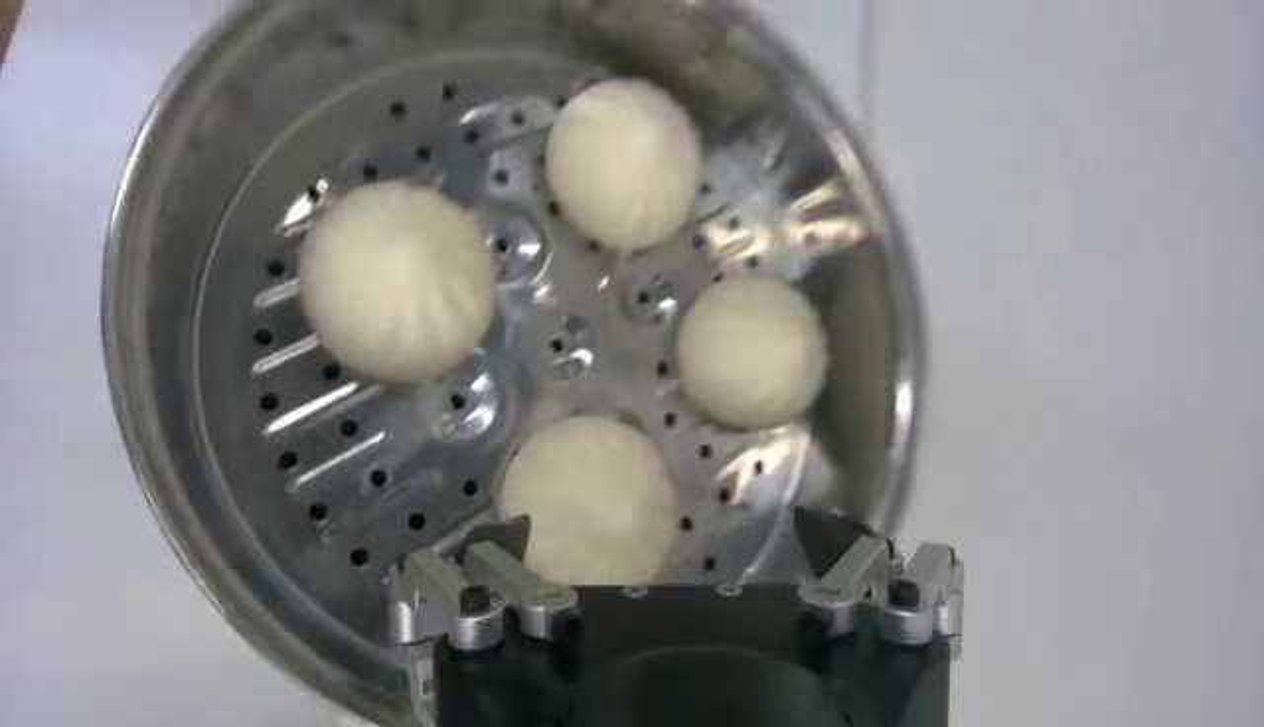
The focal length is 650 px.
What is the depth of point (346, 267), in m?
0.225
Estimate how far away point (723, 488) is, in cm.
31.8
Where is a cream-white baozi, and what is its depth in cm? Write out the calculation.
Position in the image: (397, 269)
Endpoints: (391, 182), (405, 383)
Size in pixels = sqrt((405 - 391)**2 + (383 - 182)**2) = 201 px
Physical size ~ 7.5 cm
Distance from the camera = focal length * physical size / size in pixels = 650 * 7.5 / 201 = 24.3 cm
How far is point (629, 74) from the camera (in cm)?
32.1
